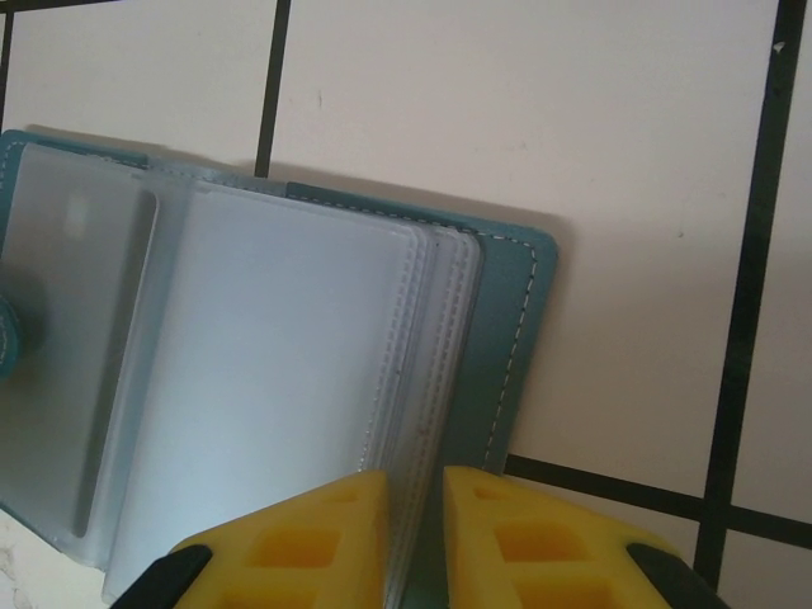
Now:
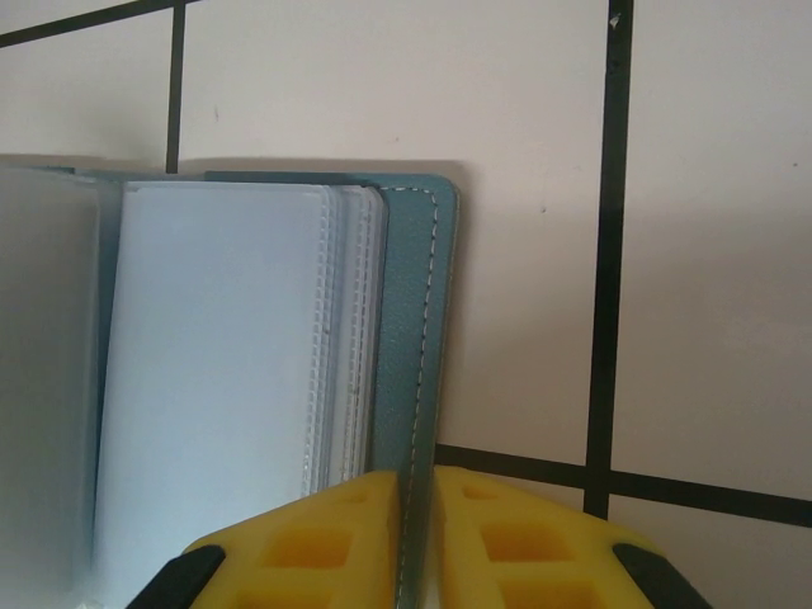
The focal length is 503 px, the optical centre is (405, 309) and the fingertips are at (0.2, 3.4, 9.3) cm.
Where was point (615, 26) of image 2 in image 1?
[780, 50]
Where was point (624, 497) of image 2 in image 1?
[744, 534]
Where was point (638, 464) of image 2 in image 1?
[761, 502]
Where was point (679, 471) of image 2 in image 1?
[803, 512]
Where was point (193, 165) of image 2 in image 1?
[278, 171]
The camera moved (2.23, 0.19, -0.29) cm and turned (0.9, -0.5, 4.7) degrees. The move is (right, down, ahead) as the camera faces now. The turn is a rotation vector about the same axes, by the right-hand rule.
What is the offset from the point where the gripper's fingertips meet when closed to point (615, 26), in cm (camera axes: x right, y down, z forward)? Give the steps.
In image 1: (780, 50)
Lens distortion: small
Without the rotation = (780, 50) rotated by (-0.9, 0.5, -4.7) degrees = (761, 28)
Shift in x = 761 - 615 = 146 px
Pixels from centre = 761 - 405 = 356 px
Depth = (focal length × move right - pixels from centre × move ahead) / shift = (503 × 2.23 - 356 × (-0.29)) / 146 = (1121.69 - (-103.24)) / 146 = 1224.93 / 146 = 8.4 cm
Right of the camera = (x - centre x) × depth / focal length = (615 - 405) × 8.4 / 503 = 3.5 cm
Down from the camera = (y - centre y) × depth / focal length = (26 - 309) × 8.4 / 503 = -4.7 cm
From the fingertips = (right, down, depth) - fingertips = (3.5, -4.7, 8.4) - (0.2, 3.4, 9.3) = (3.3, -8.1, -0.9) cm
Between the fingers? no
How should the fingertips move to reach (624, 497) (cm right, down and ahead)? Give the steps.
In image 1: (744, 534)
Lens distortion: small
Without the rotation = (744, 534) rotated by (-0.9, 0.5, -4.7) degrees = (771, 516)
Shift in x = 771 - 624 = 147 px
Pixels from centre = 771 - 405 = 366 px
Depth = (focal length × move right - pixels from centre × move ahead) / shift = (503 × 2.23 - 366 × (-0.29)) / 147 = (1121.69 - (-106.14)) / 147 = 1227.83 / 147 = 8.4 cm
Right of the camera = (x - centre x) × depth / focal length = (624 - 405) × 8.4 / 503 = 3.7 cm
Down from the camera = (y - centre y) × depth / focal length = (497 - 309) × 8.4 / 503 = 3.1 cm
From the fingertips = (right, down, depth) - fingertips = (3.7, 3.1, 8.4) - (0.2, 3.4, 9.3) = (3.5, -0.3, -0.9) cm
Between the fingers? maybe
